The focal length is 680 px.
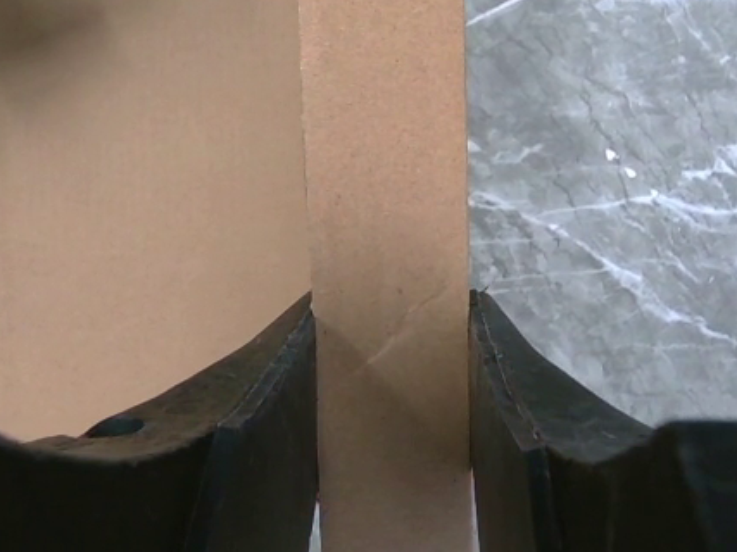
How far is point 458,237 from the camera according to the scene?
12.6 centimetres

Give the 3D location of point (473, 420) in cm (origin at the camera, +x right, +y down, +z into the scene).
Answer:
(1.8, 2.5, 11.9)

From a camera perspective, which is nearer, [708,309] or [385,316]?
[385,316]

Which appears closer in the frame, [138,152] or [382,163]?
[382,163]

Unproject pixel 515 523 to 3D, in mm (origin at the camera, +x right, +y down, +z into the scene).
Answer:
(15, 24, 68)

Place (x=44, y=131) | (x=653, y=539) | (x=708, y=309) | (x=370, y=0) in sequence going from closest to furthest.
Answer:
(x=653, y=539)
(x=370, y=0)
(x=44, y=131)
(x=708, y=309)

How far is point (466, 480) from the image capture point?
13.5 cm

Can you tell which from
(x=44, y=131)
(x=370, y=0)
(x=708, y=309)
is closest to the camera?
(x=370, y=0)

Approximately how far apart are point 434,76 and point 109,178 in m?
0.166

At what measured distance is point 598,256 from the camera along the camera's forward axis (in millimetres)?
261

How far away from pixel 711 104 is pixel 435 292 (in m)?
0.189

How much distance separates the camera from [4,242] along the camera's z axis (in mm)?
251

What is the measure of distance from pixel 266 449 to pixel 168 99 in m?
0.187

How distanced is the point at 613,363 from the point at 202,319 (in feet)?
0.527

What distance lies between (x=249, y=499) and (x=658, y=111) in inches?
9.10

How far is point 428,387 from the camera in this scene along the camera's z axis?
0.131m

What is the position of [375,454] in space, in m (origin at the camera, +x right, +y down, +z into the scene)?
(0.002, 0.034, 0.133)

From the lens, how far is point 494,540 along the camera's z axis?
0.288 ft

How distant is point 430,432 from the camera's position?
5.21 inches

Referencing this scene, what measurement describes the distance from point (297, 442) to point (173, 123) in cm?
17.1

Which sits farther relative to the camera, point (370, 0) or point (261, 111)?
point (261, 111)

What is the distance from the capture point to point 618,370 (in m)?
0.270

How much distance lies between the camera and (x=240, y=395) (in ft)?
0.295
